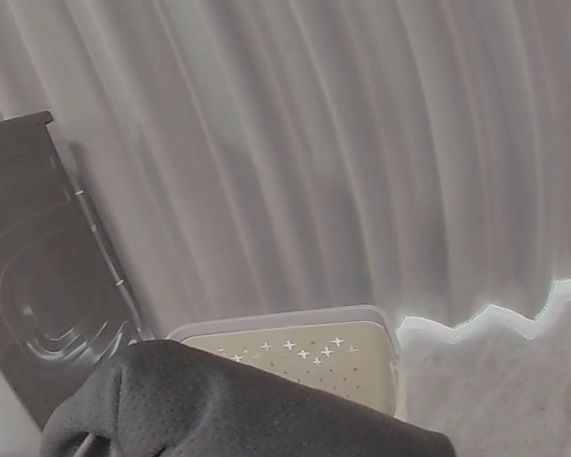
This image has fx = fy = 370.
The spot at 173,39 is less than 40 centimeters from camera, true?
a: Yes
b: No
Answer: b: No
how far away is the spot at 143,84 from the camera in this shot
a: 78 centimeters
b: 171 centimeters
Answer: a: 78 centimeters
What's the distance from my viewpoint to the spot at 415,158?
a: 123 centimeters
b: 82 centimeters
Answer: b: 82 centimeters
